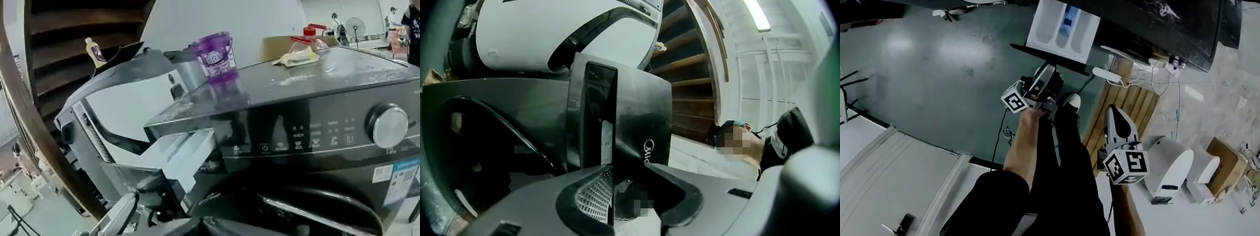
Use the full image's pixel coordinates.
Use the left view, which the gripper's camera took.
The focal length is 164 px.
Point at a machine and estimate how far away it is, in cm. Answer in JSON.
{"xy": [330, 133], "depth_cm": 21.4}
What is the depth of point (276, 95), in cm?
24.8
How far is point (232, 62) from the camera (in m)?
0.62
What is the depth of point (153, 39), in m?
1.63
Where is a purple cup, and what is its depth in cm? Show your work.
Location: (214, 56)
Opposite edges: (202, 65), (232, 49)
Span in the image = sqrt((232 - 202)^2 + (65 - 49)^2) = 34 px
True span: about 13.3 cm
Depth = focal length * true span / span in the image = 164 * 13.3 / 34 = 64.2 cm
